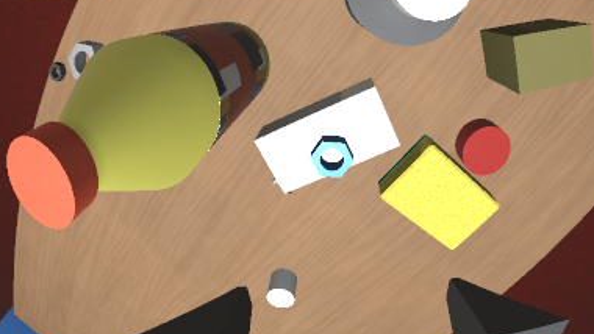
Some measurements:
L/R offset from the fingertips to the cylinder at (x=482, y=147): 111 millimetres right
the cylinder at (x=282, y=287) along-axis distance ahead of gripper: 128 millimetres
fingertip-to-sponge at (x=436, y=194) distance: 153 millimetres
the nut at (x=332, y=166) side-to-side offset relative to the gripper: 8 millimetres left
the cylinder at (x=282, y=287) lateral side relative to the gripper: left
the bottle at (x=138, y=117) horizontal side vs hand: left
